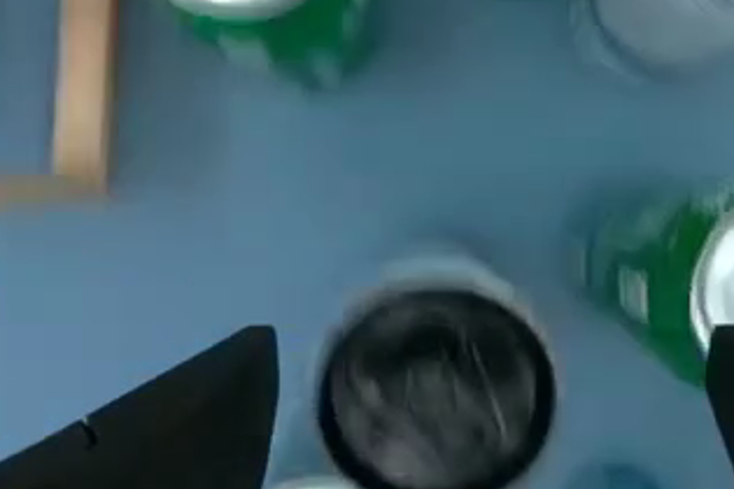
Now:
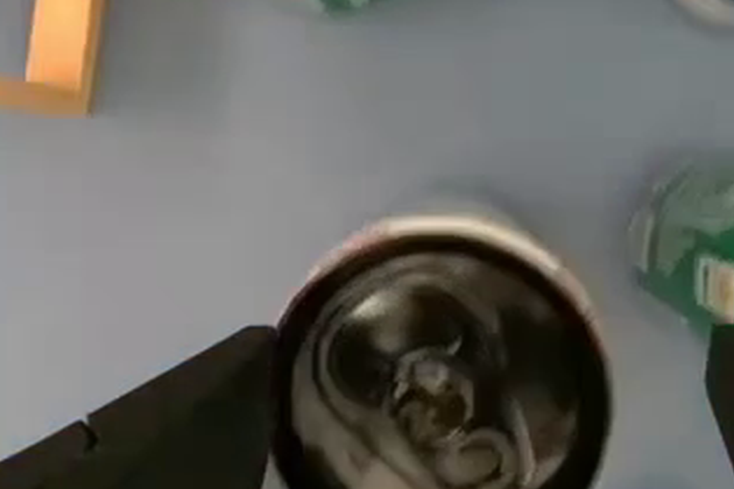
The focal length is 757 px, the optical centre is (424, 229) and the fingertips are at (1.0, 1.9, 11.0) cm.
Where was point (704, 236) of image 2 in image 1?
[622, 255]
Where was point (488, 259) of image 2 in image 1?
[463, 299]
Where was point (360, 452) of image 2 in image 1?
[382, 435]
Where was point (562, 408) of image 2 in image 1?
[524, 395]
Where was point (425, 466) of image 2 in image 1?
[428, 441]
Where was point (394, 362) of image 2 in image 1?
[399, 376]
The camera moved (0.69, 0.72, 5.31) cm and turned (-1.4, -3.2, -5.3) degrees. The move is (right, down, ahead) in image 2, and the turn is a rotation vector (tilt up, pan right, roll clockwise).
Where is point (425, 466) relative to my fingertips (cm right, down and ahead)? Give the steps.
Same point in image 1: (428, 441)
Lens distortion: small
With the camera's turn undone = (428, 441) rotated by (1.4, 3.2, 5.3) degrees = (451, 423)
Disparity in y = 423 - 466 = -43 px
Pixels from centre = 423 - 229 = 194 px
Depth = (focal length * move down - pixels from centre * move ahead) / disparity = (757 * 0.72 - 194 * 5.31) / (-43) = (545.04 - 1030.14) / (-43) = -485.1 / (-43) = 11.3 cm
Right of the camera = (x - centre x) * depth / focal length = (425 - 424) * 11.3 / 757 = 0.0 cm
Down from the camera = (y - centre y) * depth / focal length = (466 - 229) * 11.3 / 757 = 3.5 cm
Offset = (right, down, depth) - fingertips = (0.0, 3.5, 11.3) - (1.0, 1.9, 11.0) = (-1.0, 1.6, 0.3) cm
Would the fingertips close on that exact spot? maybe
